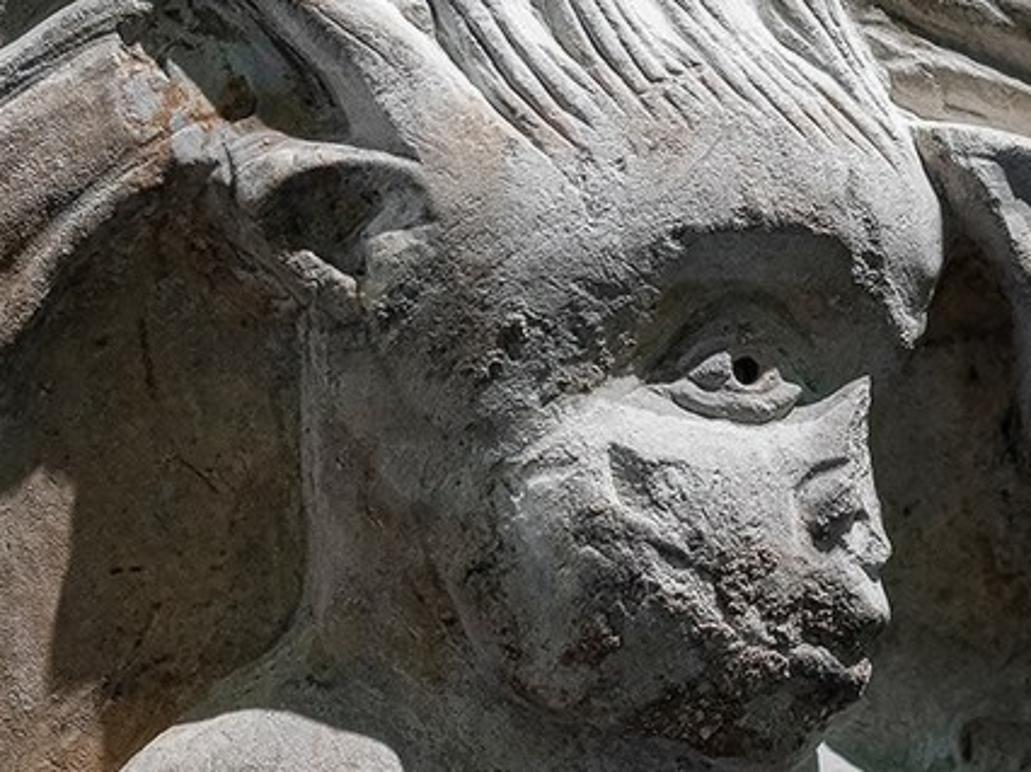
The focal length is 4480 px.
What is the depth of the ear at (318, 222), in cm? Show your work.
Edges: (208, 211), (432, 211)
Actual size ~ 6.5 cm
Size in the image = 432 - 208 = 224 px
Distance = focal length * actual size / size in the image = 4480 * 6.5 / 224 = 130.0 cm
